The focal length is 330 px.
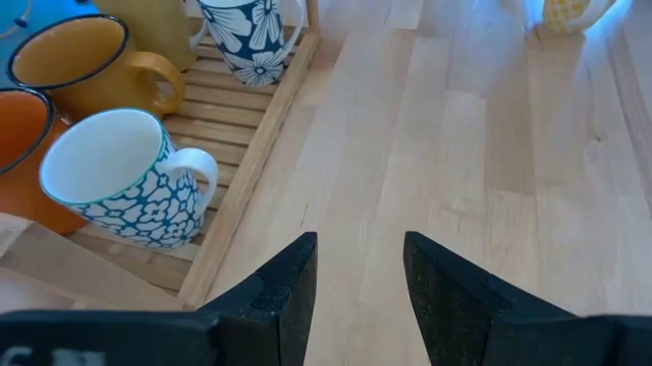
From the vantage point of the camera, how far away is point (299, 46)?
0.451 meters

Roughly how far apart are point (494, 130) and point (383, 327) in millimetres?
241

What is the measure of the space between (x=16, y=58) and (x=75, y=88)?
78 millimetres

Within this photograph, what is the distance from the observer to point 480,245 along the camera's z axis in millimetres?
286

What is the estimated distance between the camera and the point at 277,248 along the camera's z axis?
0.968 ft

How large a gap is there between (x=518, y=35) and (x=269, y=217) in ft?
1.359

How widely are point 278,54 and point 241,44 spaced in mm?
48

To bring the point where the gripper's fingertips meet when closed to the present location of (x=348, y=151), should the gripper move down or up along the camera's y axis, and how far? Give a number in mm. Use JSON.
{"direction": "up", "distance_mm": 56}

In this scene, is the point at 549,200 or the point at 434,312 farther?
the point at 549,200

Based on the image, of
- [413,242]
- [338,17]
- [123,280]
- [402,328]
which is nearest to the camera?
[413,242]

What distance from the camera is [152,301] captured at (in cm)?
21.5

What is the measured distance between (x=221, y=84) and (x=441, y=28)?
1.024ft

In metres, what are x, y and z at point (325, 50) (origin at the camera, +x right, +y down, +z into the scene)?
(-0.005, -0.186, 0.448)

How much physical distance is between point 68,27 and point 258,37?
0.634 ft

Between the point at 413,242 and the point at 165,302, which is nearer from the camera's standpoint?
the point at 413,242

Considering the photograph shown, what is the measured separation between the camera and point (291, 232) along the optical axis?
0.995 feet

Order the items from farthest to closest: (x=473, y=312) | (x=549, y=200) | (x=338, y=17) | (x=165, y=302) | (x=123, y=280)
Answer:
(x=338, y=17), (x=549, y=200), (x=165, y=302), (x=123, y=280), (x=473, y=312)

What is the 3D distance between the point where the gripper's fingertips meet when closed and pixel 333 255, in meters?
0.184

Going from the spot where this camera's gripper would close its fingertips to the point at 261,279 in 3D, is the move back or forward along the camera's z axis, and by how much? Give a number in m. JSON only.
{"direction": "back", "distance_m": 0.038}

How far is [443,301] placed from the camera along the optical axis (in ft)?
0.251

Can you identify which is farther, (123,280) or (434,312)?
(123,280)

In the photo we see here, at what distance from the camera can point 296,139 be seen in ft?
1.191

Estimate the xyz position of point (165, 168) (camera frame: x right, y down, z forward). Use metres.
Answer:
(-0.113, -0.013, 0.227)

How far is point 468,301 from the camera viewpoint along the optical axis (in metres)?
0.066

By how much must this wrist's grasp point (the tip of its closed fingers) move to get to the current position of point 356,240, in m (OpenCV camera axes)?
(0.014, 0.029, 0.186)

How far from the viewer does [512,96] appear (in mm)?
383

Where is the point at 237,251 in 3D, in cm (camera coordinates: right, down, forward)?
(-8.1, 5.8, 29.5)
